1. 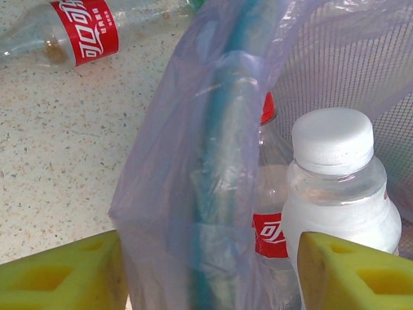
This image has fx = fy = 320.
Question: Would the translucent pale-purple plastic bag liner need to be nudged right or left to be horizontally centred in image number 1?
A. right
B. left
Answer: B

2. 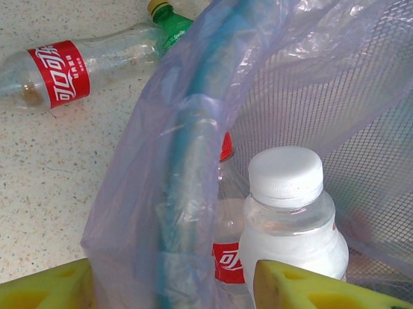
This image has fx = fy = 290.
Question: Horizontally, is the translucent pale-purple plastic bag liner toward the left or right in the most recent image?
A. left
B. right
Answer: B

